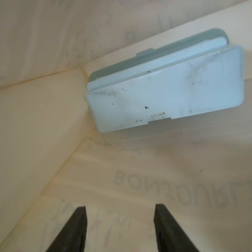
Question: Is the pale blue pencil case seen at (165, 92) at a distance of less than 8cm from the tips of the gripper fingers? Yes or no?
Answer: No.

